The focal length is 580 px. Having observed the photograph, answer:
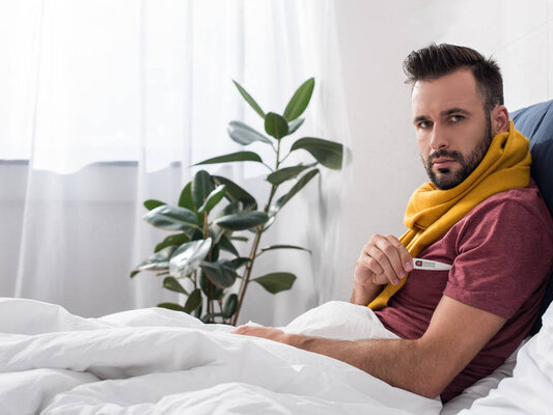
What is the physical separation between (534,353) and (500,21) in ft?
3.63

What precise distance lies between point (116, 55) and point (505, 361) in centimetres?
201

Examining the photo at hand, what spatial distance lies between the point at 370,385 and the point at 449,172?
1.63ft

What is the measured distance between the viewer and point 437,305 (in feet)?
3.69

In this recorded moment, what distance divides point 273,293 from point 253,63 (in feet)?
3.28

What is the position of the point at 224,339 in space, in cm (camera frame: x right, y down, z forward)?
(-8, 20, 88)

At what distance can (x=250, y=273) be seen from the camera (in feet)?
7.91

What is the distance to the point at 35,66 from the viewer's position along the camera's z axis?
2384 millimetres

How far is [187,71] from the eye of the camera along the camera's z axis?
2434 mm

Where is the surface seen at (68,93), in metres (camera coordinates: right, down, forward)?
(-0.87, -0.48, 2.44)

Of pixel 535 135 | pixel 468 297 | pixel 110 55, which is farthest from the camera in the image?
pixel 110 55

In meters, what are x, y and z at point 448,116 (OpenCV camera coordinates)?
(0.36, -0.19, 1.20)

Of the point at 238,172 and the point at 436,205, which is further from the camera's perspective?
the point at 238,172

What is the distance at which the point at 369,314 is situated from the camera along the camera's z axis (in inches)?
45.9

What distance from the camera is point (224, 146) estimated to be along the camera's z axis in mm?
2516

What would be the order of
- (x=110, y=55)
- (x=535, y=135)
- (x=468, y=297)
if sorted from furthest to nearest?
1. (x=110, y=55)
2. (x=535, y=135)
3. (x=468, y=297)

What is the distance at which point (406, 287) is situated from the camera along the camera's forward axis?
1.19 metres

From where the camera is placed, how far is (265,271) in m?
2.55

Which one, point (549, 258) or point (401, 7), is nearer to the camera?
point (549, 258)

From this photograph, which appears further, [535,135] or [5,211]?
[5,211]

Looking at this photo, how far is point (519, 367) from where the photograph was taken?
84 centimetres

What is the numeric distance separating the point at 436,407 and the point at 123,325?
60cm

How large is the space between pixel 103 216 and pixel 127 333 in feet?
5.76
